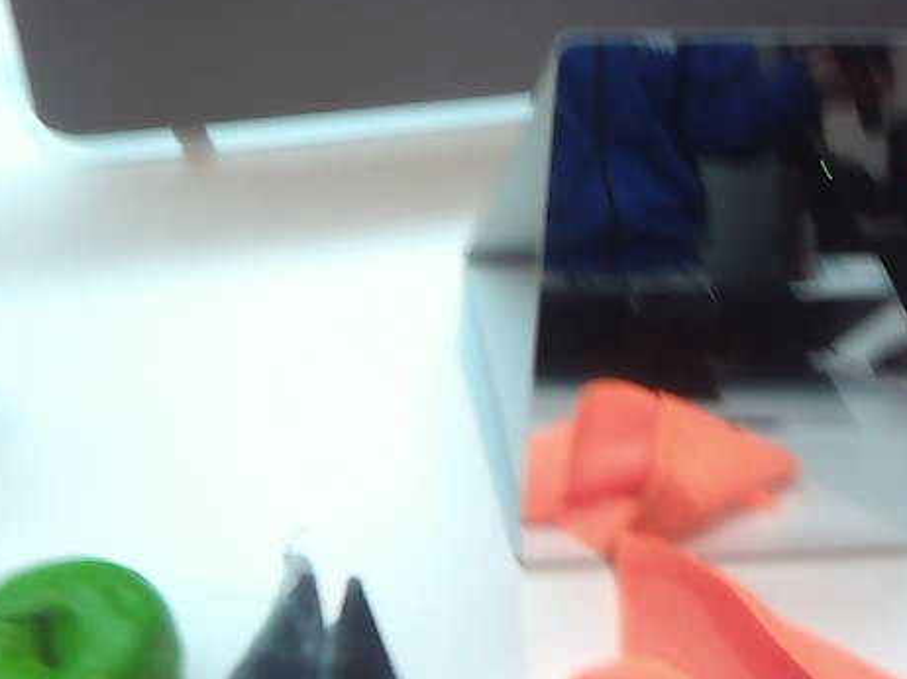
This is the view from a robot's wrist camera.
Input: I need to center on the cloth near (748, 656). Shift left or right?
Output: Right
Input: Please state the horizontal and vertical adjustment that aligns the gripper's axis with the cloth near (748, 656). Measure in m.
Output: 0.136 m to the right, 0.219 m down
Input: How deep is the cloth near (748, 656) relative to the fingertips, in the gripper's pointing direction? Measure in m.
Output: About 0.161 m
